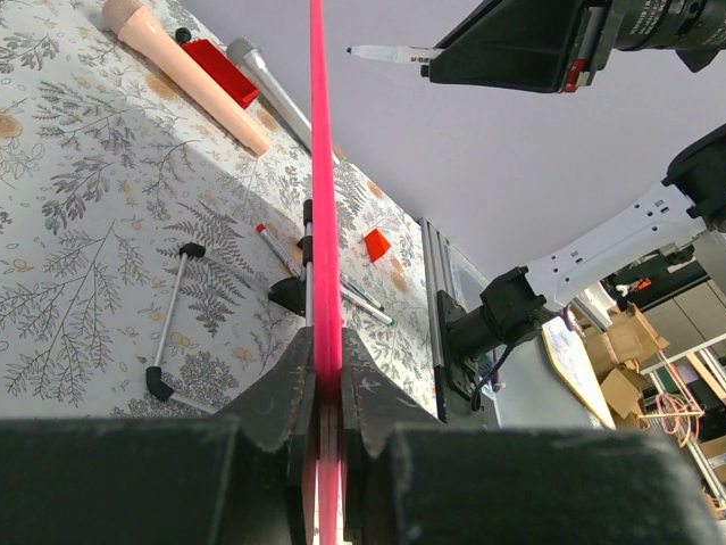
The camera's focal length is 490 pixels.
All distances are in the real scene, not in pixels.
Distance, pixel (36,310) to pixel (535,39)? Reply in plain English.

I get 14 inches.

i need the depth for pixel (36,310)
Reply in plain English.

It's roughly 12 inches from the lens.

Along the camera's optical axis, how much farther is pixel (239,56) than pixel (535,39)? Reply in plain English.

by 15 inches

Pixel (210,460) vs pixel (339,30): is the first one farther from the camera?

No.

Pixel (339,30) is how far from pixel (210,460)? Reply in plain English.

Close to 33 inches.

